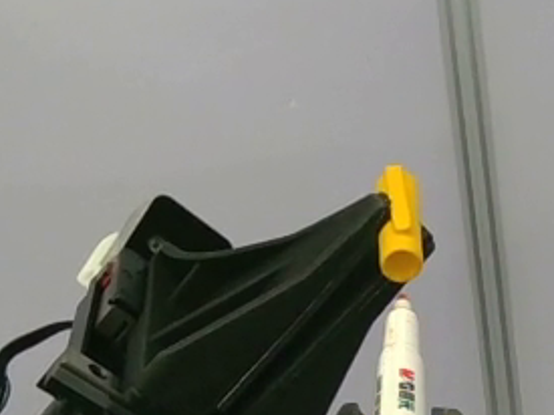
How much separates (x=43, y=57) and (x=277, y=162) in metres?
0.213

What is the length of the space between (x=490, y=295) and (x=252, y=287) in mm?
724

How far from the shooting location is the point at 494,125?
929 millimetres

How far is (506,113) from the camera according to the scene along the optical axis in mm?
912

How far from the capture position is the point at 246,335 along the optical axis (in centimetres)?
23.4

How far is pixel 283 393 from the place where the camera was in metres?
0.239

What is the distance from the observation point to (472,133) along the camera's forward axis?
0.930m

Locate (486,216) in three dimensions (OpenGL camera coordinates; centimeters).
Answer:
(23.0, -0.9, -93.7)

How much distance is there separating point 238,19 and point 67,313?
30.4 cm

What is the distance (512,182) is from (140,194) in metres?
0.396

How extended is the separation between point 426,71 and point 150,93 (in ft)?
0.970

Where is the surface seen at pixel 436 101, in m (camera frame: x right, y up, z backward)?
(0.169, 0.110, -0.922)

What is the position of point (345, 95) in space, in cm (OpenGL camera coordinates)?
(7.0, 10.7, -87.0)

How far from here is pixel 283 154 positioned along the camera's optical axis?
0.828 m

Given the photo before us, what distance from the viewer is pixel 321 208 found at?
842 millimetres

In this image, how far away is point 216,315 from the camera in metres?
0.258

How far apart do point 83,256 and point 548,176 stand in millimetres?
461

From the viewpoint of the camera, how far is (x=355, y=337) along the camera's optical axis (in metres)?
0.237
